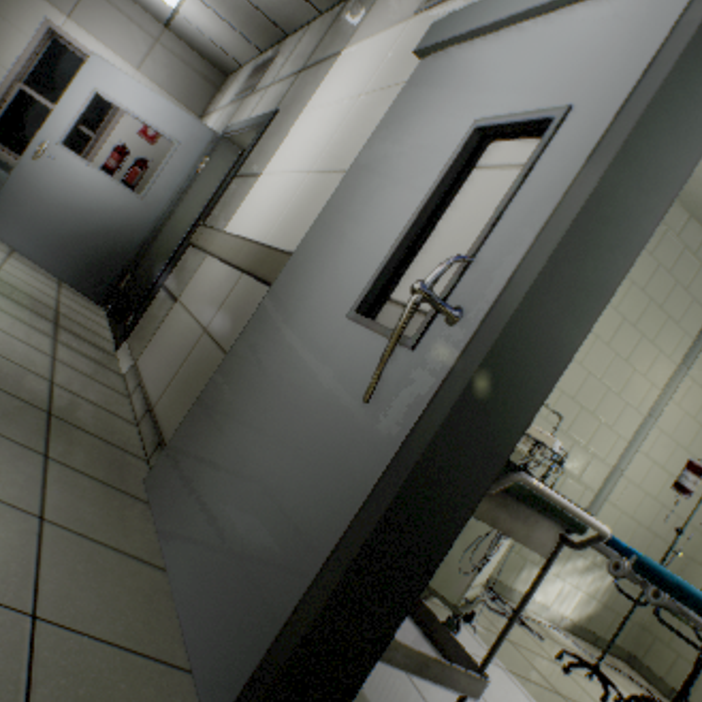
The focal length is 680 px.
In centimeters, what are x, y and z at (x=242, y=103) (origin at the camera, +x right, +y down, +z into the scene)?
(-112, -255, 695)

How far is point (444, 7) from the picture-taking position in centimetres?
327

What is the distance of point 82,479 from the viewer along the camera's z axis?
2.47 metres

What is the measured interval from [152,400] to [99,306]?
348 cm

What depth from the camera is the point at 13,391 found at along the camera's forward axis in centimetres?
289

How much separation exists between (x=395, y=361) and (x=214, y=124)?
6.82m

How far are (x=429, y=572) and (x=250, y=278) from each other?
82.7 inches

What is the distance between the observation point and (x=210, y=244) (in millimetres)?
4367

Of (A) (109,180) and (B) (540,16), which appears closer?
(B) (540,16)

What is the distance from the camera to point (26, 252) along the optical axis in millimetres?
6534

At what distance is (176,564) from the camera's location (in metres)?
2.15

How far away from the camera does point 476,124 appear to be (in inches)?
82.0

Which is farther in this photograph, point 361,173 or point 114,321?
point 114,321

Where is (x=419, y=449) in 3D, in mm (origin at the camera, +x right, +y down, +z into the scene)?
(155, 222, 1566)

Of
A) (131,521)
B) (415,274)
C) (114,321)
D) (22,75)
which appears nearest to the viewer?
(415,274)

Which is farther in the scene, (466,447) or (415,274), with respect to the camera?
(415,274)

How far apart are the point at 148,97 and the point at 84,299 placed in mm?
2063

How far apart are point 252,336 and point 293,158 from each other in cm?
171

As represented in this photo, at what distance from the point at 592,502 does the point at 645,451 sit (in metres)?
0.64

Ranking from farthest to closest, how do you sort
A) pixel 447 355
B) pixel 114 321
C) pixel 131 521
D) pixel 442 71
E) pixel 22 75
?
1. pixel 22 75
2. pixel 114 321
3. pixel 442 71
4. pixel 131 521
5. pixel 447 355

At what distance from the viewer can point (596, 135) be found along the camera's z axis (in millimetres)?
1577

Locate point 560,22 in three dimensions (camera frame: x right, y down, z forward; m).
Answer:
(0.62, -0.99, 2.03)

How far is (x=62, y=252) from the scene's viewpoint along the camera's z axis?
6.54 m
